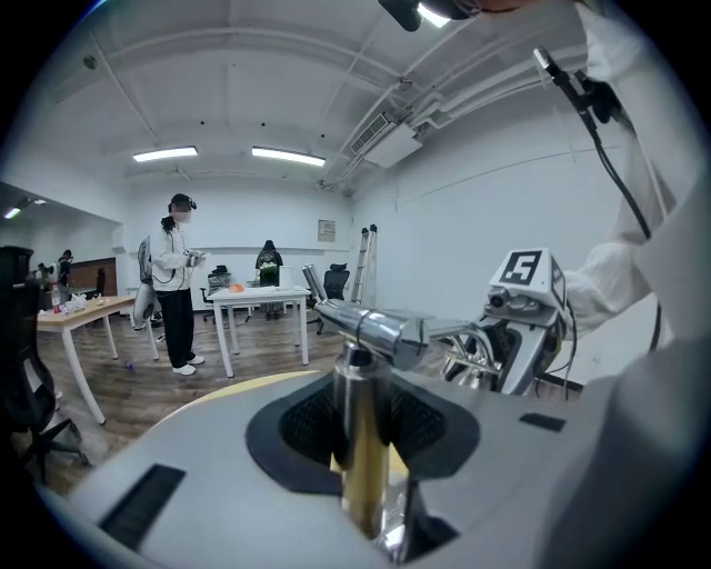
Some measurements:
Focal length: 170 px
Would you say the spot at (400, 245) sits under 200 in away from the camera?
yes
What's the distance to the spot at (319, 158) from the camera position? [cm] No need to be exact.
about 237 cm
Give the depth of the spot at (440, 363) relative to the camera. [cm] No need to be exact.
about 161 cm
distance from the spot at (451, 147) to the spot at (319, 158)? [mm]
about 2045 mm
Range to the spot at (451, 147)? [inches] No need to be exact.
about 69 in
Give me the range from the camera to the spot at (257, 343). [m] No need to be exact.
about 1.96 m
